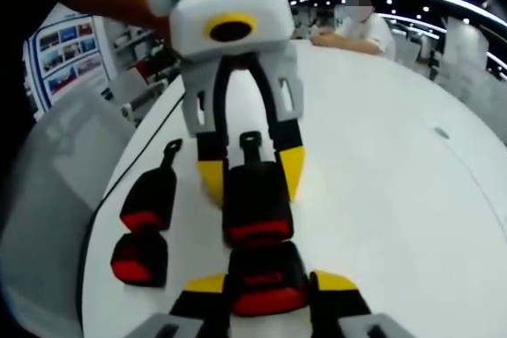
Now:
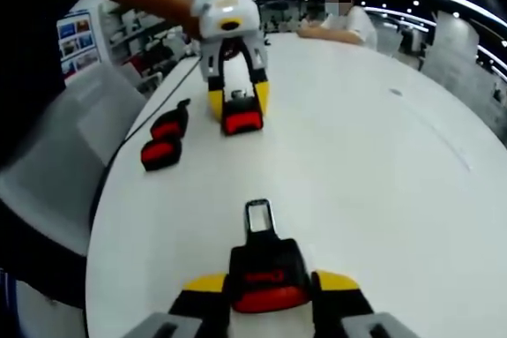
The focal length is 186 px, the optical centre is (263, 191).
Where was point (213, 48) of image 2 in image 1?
[204, 75]
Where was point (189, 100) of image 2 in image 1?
[180, 142]
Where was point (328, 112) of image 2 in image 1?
[380, 185]
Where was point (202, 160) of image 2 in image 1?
hidden
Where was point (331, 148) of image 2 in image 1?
[387, 269]
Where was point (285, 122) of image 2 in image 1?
[322, 211]
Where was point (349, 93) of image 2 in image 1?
[396, 139]
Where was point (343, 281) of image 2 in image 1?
on the gripper
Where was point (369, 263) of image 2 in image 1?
out of view
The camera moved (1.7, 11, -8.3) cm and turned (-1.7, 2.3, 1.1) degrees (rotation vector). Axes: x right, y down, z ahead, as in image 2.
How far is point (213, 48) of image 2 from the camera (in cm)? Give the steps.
Match in image 1: (204, 75)
Lens distortion: too large to triangulate
Depth ≈ 19.8 cm
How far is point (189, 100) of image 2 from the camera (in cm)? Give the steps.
Match in image 1: (180, 142)
Lens distortion: too large to triangulate
Depth ≈ 32.3 cm
